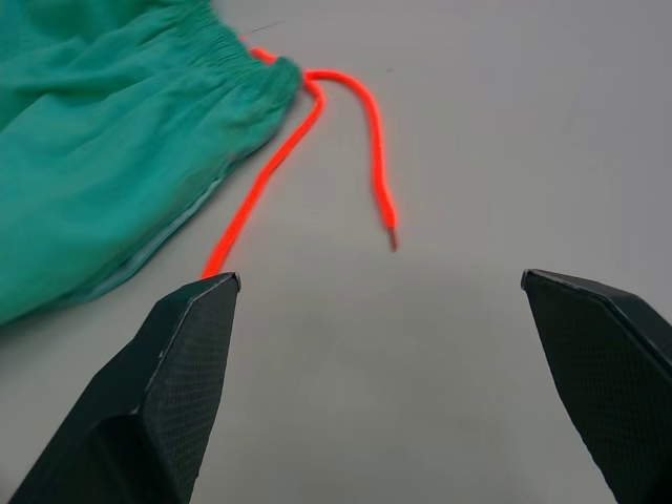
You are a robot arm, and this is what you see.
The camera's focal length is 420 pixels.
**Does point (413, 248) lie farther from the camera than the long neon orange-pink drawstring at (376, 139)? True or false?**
false

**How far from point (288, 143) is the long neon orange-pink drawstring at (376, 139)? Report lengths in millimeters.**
distance from the long neon orange-pink drawstring at (376, 139) to point (288, 143) is roughly 50mm

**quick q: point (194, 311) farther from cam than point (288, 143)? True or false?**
false

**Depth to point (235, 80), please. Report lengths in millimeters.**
From the look of it, point (235, 80) is 249mm from the camera.

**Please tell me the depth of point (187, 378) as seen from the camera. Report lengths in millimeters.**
Point (187, 378) is at a depth of 67mm.

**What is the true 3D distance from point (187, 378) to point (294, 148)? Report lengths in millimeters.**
Taking depth into account, point (187, 378) and point (294, 148) are 181mm apart.

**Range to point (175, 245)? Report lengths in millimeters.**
In camera coordinates, point (175, 245) has a depth of 202mm.

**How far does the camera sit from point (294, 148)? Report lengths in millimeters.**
The distance between the lens and point (294, 148) is 231mm.

